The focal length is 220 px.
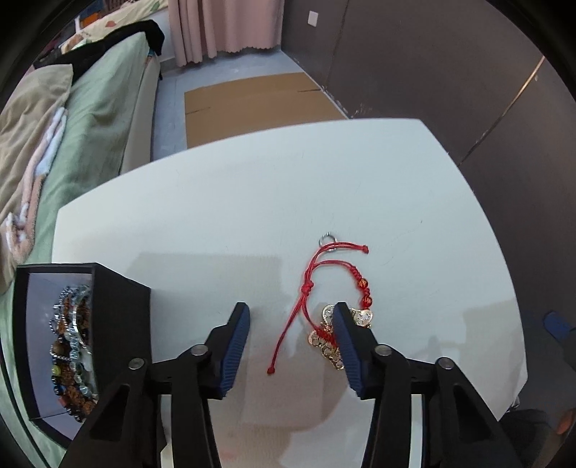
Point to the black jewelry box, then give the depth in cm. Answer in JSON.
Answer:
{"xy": [115, 306], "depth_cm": 8.4}

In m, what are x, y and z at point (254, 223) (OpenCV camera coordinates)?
(-0.024, -0.019, 0.150)

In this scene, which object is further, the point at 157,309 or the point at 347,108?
the point at 347,108

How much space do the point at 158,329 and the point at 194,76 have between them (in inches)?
56.56

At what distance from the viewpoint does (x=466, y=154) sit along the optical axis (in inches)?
16.05

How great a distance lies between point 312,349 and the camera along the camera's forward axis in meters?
0.13

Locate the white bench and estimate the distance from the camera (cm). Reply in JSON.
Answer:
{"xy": [252, 202], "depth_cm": 15.5}

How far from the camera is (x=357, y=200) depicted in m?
0.16

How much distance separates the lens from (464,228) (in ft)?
0.54

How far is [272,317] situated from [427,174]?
196mm

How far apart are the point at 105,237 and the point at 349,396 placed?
0.710ft

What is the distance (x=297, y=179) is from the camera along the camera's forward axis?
16.5 cm

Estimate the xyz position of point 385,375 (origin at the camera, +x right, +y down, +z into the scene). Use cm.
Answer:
(3.4, 4.4, 6.4)

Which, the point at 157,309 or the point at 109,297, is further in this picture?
the point at 157,309

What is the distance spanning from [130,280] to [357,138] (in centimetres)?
21.7

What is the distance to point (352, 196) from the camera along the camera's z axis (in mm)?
164

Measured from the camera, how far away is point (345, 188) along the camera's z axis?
0.17 metres

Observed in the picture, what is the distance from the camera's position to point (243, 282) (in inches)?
5.36

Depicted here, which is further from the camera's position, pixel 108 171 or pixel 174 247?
pixel 108 171
